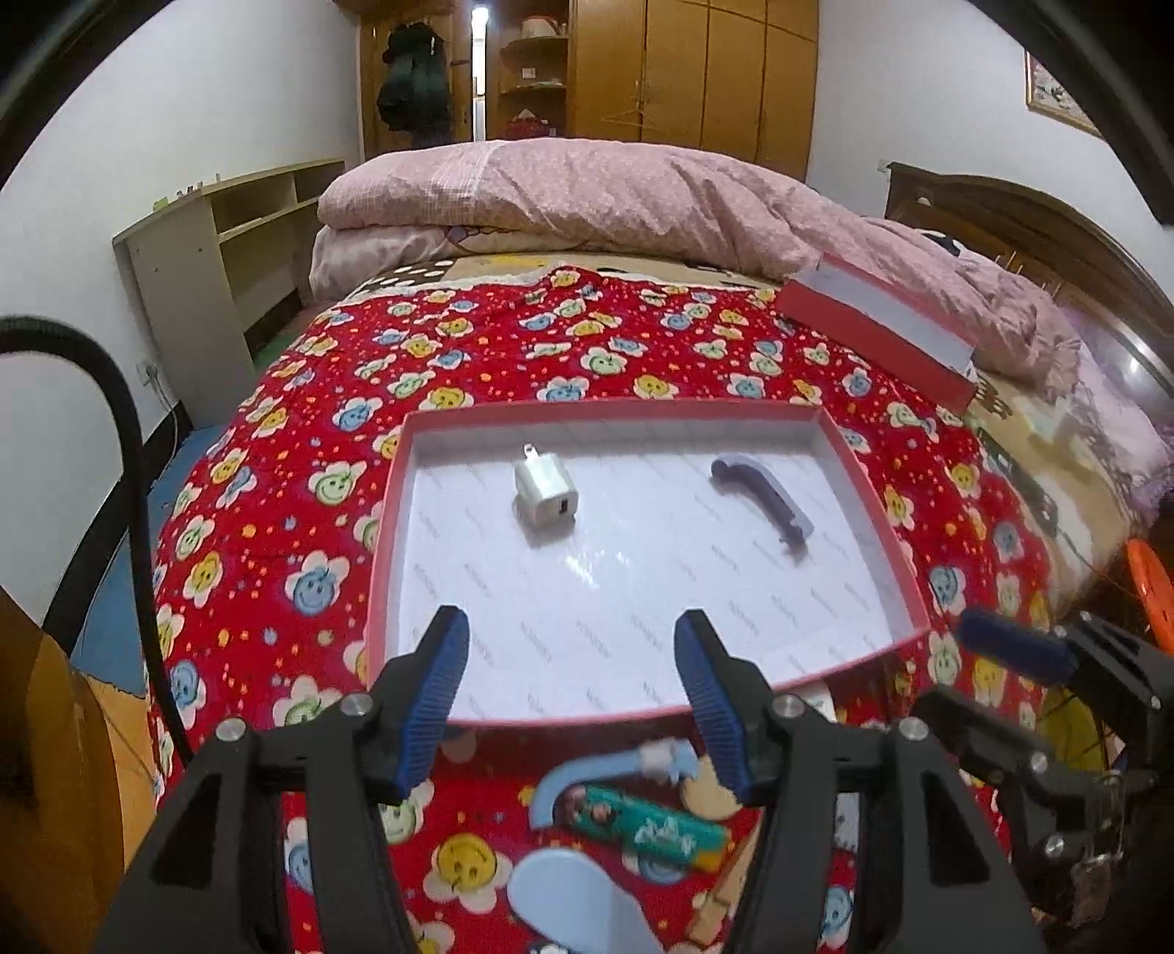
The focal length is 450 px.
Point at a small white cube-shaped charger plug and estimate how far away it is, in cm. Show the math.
Location: (545, 496)
Opposite edges: (541, 453), (552, 523)
Apparent size = sqrt((552 - 541)^2 + (523 - 453)^2) = 71 px
Actual size: about 3.8 cm
Distance from the camera = focal length * actual size / apparent size = 450 * 3.8 / 71 = 24.1 cm
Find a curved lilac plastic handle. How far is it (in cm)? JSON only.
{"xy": [764, 500], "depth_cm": 26.2}
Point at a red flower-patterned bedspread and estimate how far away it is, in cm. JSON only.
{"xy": [272, 514], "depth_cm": 24.1}
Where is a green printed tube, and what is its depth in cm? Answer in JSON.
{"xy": [646, 823], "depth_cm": 15.1}
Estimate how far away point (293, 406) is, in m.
0.321
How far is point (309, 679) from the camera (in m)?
0.185
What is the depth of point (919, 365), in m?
0.379
